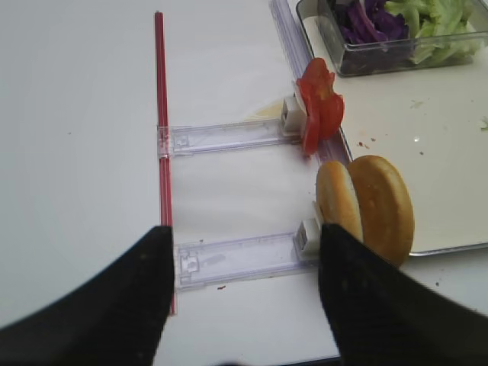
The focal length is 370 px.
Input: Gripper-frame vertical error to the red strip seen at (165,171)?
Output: down by 7.6 cm
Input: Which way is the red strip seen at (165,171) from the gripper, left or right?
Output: left
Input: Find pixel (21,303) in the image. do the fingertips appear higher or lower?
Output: higher
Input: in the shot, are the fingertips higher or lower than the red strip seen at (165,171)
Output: lower
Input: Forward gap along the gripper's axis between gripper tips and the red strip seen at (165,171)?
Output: 25.2 cm
